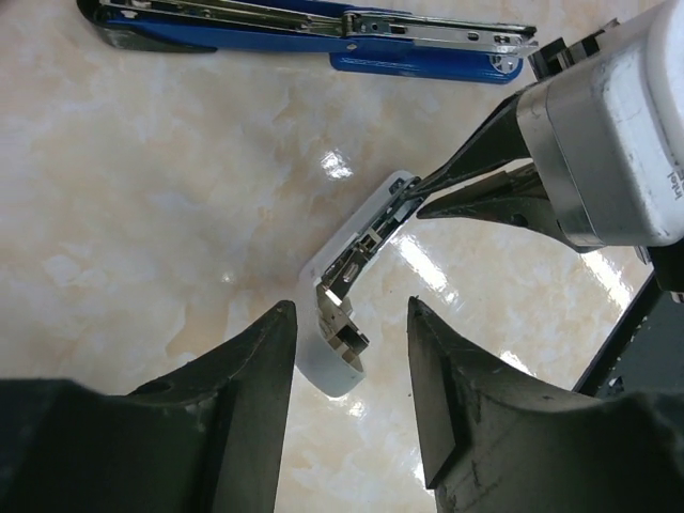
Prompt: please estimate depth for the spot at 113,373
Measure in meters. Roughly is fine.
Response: 0.23 meters.

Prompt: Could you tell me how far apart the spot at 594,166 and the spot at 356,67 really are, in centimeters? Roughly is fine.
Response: 22 centimeters.

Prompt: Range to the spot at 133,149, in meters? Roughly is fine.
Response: 0.23 meters.

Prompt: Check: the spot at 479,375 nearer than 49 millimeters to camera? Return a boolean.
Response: False

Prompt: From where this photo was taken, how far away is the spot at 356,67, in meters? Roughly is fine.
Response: 0.27 meters.

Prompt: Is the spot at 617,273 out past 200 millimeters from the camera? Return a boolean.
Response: True

